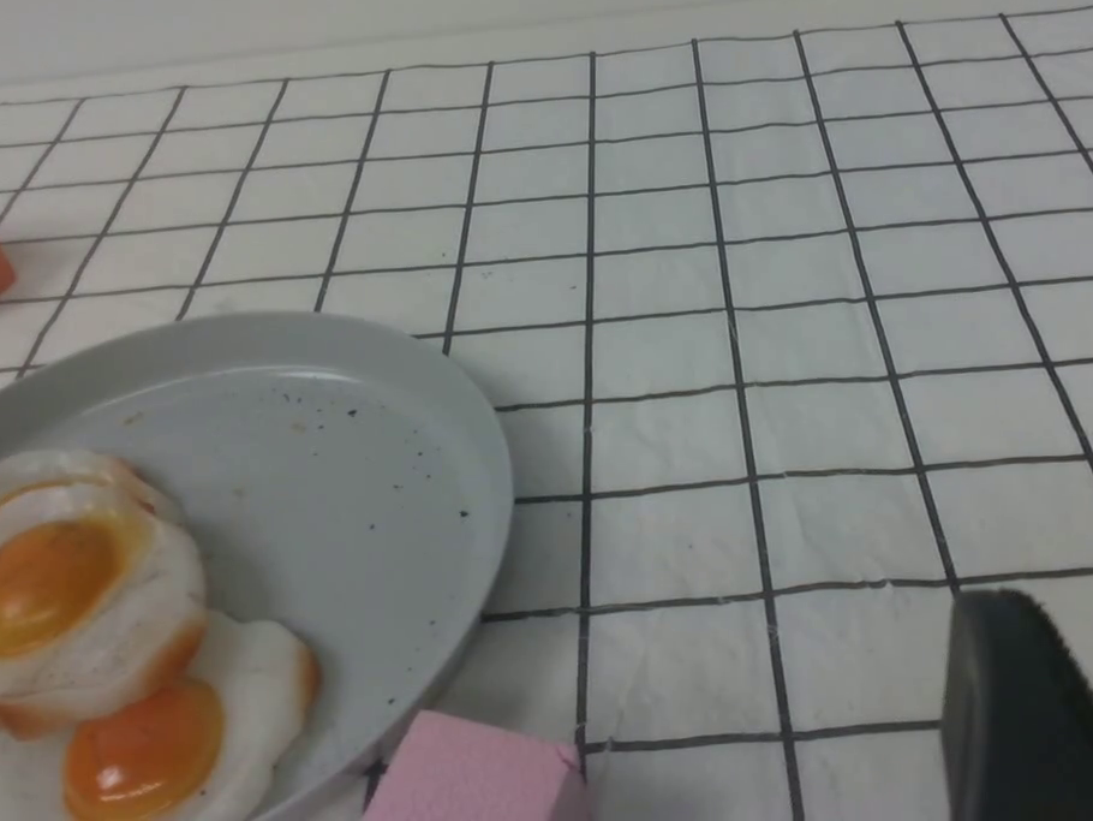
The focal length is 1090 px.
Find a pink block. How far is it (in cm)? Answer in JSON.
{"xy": [473, 773], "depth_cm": 21.1}
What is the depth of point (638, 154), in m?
0.439
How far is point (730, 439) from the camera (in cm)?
31.9
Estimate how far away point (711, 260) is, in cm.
38.4
